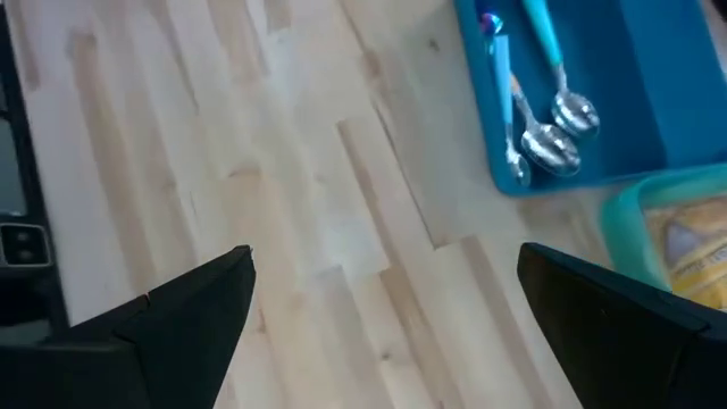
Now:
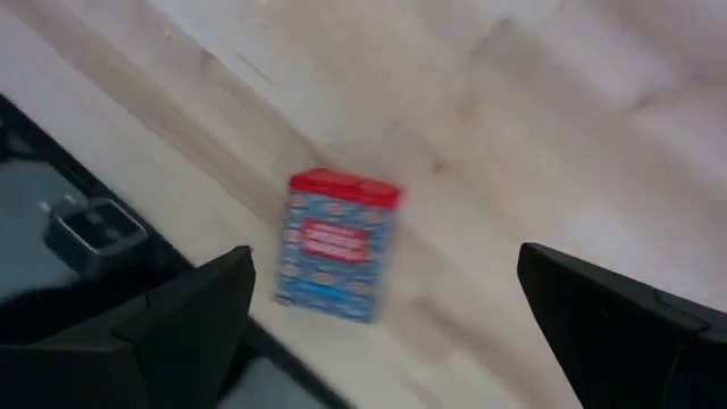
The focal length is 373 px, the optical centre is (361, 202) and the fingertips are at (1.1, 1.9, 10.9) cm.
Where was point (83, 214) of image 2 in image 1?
[17, 230]
